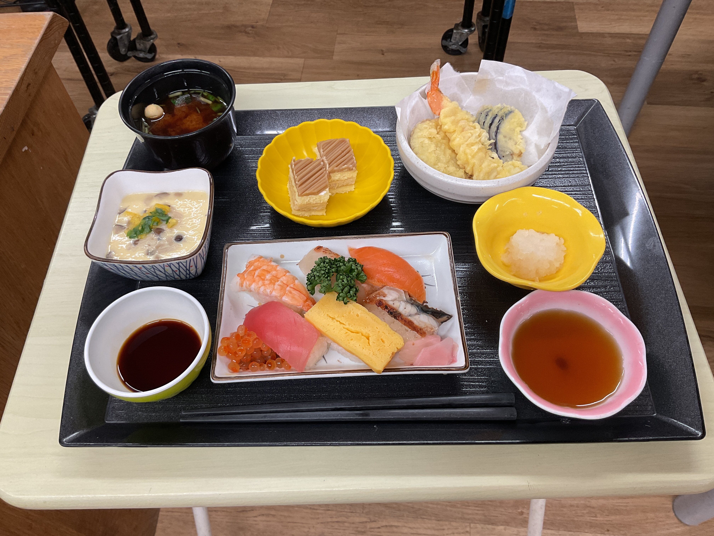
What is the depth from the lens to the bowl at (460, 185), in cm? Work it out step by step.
Edge pixels: (396, 106), (549, 162)
Real span parallel to the image plane ≈ 13.8 cm
Span in pixels = √((549 - 396)² + (162 - 106)²) = 163 px
Focal length ≈ 600 px
Depth = focal length × real span / span in pixels = 600 × 13.8 / 163 = 50.8 cm
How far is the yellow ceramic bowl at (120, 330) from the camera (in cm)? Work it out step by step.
Edge pixels: (84, 344), (210, 343)
Real span parallel to the image plane ≈ 8.8 cm
Span in pixels = √((210 - 84)² + (344 - 343)²) = 126 px
Depth = focal length × real span / span in pixels = 600 × 8.8 / 126 = 41.9 cm
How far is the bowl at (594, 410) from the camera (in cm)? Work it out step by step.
Edge pixels: (499, 354), (645, 354)
Real span parallel to the image plane ≈ 9.9 cm
Span in pixels = 645 - 499 = 146 px
Depth = focal length × real span / span in pixels = 600 × 9.9 / 146 = 40.7 cm
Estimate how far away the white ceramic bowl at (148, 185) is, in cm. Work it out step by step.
Edge pixels: (86, 237), (210, 236)
Real span parallel to the image plane ≈ 9.7 cm
Span in pixels = √((210 - 86)² + (237 - 236)²) = 124 px
Depth = focal length × real span / span in pixels = 600 × 9.7 / 124 = 46.9 cm
